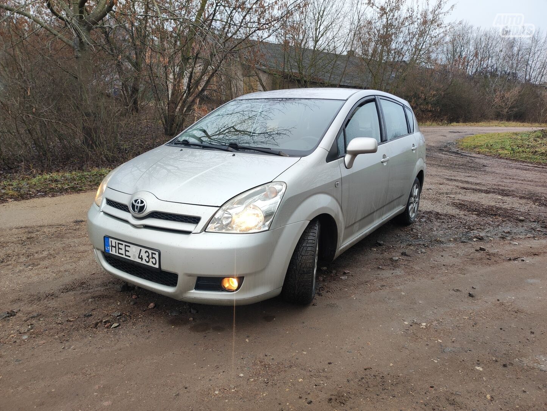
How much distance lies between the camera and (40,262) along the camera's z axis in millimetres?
3870

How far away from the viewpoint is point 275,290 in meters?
2.78

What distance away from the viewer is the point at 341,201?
3317 mm

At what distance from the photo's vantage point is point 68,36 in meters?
9.55

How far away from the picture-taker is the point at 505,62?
56.3 metres

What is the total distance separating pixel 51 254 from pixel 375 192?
3.30 meters

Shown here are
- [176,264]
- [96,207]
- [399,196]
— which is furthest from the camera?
[399,196]

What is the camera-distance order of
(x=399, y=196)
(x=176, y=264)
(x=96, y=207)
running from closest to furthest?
(x=176, y=264)
(x=96, y=207)
(x=399, y=196)

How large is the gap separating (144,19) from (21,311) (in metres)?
8.37

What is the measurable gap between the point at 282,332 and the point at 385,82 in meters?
23.0

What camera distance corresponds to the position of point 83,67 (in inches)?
354

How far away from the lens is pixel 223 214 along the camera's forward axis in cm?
257

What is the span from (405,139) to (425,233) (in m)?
1.28

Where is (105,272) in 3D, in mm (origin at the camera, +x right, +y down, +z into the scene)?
(-1532, 611, 3681)

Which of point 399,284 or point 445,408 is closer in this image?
point 445,408

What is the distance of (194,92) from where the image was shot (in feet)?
38.0

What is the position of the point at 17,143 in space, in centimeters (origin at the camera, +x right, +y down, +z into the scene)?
(-547, -132, 861)

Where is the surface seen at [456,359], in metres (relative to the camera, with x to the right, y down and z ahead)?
(1.16, 0.98, 2.56)

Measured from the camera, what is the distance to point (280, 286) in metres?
2.82

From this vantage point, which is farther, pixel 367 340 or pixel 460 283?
pixel 460 283

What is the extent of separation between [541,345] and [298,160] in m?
2.10

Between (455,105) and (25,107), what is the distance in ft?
116

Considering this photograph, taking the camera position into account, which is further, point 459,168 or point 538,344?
point 459,168
